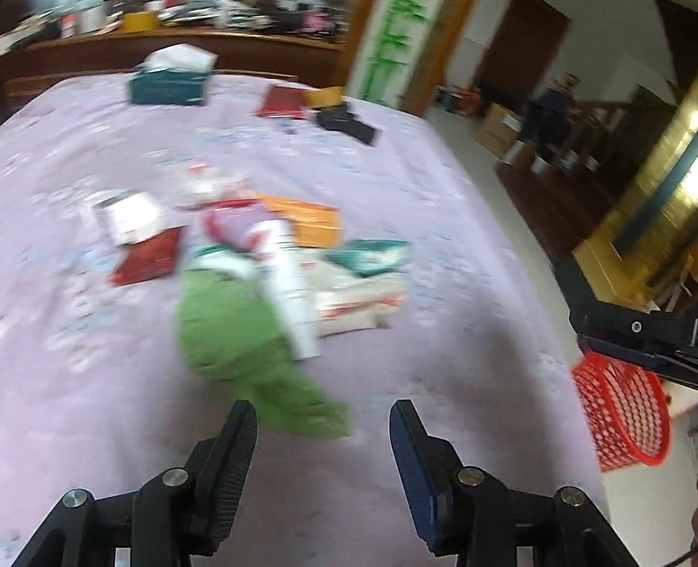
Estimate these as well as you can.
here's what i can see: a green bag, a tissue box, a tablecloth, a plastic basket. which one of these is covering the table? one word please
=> tablecloth
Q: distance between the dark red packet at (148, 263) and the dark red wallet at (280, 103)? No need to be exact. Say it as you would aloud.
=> forty-four centimetres
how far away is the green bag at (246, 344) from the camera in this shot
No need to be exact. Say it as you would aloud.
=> twenty-one centimetres
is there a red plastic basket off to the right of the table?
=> yes, there's a red basket with holes in it on the right side.
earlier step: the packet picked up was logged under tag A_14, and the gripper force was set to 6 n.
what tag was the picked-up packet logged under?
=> tag A_14
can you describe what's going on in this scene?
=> a table with a pale purple flowery cover has a messy pile of colorful packets and bags in the middle, with a tissue box toward the back. black gripper fingers reach in from the bottom edge. behind the table there's a cluttered surface on the left and a hallway with someone in the distance on the right.
